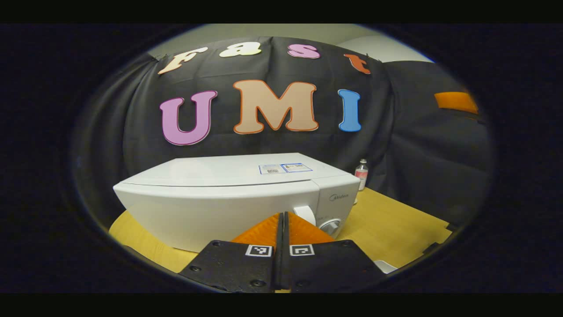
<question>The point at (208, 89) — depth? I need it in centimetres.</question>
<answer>The point at (208, 89) appears at a camera distance of 47 cm.</answer>
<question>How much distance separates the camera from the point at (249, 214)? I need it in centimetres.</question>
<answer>The camera is separated from the point at (249, 214) by 15 cm.</answer>
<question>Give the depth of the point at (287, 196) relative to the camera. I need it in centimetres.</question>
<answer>Looking through the camera, the point at (287, 196) is about 16 cm away.</answer>
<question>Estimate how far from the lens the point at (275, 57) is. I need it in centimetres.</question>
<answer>The point at (275, 57) sits 53 cm from the camera.</answer>
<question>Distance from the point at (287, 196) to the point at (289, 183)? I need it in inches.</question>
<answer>The straight-line distance between the point at (289, 183) and the point at (287, 196) is 1 in.</answer>
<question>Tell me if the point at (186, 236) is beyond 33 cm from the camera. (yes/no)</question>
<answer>no</answer>
